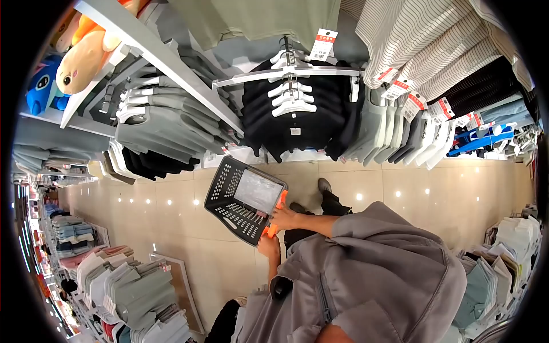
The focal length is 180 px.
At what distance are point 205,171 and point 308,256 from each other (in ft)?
4.988

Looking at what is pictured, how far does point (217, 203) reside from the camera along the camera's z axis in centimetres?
120.5

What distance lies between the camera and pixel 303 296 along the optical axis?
280 millimetres

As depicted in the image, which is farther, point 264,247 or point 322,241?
point 264,247

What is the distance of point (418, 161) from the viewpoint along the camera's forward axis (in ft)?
2.501

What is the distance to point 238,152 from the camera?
4.659ft

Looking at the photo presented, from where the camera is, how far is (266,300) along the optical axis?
37.6 centimetres

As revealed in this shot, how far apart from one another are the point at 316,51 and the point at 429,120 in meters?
0.666

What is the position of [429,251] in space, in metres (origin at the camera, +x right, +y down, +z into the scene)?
(0.202, 0.098, 0.159)

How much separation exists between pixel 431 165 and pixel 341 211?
692 mm

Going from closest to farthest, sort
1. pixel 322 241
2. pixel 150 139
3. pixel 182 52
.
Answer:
pixel 322 241 → pixel 182 52 → pixel 150 139

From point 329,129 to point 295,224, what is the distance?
50.5 centimetres

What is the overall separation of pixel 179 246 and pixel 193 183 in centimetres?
88.2

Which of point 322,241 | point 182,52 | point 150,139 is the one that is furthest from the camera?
point 150,139

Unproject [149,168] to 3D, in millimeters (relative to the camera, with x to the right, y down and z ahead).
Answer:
(-844, -70, 900)

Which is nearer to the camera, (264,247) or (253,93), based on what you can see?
(264,247)

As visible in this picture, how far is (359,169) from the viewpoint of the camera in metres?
1.477

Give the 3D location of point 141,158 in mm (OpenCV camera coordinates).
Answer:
(-828, -129, 799)

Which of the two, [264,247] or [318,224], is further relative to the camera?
[264,247]

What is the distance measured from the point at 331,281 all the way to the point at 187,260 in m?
1.967

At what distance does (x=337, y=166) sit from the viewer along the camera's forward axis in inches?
56.71

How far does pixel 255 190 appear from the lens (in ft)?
4.737

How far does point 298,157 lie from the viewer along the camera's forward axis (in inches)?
56.02
